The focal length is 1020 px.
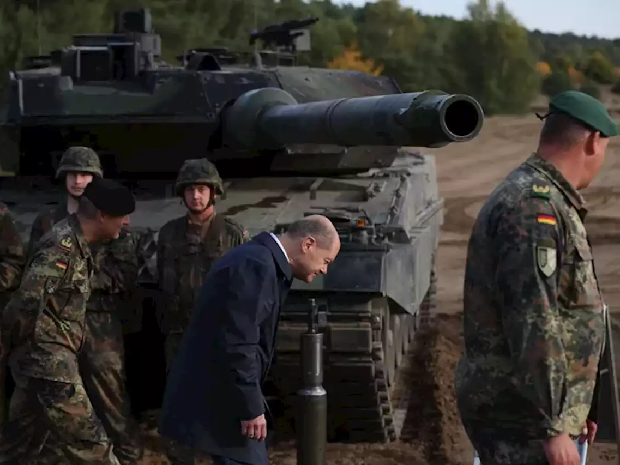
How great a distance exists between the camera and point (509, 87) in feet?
114

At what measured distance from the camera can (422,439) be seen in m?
7.00

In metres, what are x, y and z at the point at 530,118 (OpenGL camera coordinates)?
(6.78, 3.52, -31.45)

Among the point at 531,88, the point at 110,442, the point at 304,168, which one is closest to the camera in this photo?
the point at 110,442

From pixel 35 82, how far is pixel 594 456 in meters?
4.73

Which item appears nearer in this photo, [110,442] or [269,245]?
[269,245]

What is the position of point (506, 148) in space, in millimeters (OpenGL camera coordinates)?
(5459, 2335, -28473)

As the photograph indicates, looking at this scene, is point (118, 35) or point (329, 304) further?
point (118, 35)

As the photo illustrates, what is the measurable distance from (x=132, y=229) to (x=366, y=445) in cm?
211

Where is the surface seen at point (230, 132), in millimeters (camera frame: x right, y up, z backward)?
(-541, 686, -7015)

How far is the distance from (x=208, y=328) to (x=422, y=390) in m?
4.82

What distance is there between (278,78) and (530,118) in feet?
81.4

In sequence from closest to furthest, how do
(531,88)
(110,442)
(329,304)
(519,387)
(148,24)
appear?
(519,387), (110,442), (329,304), (148,24), (531,88)

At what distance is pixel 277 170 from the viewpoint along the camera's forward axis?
7.43m

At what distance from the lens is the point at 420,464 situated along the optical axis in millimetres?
6446

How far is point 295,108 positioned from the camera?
242 inches

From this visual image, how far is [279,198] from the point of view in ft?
23.2

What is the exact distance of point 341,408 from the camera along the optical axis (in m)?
6.37

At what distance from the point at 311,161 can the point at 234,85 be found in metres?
0.85

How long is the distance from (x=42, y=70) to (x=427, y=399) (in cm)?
408

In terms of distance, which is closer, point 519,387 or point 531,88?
point 519,387

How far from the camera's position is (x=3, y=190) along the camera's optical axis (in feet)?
25.0

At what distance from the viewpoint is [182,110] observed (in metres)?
7.32
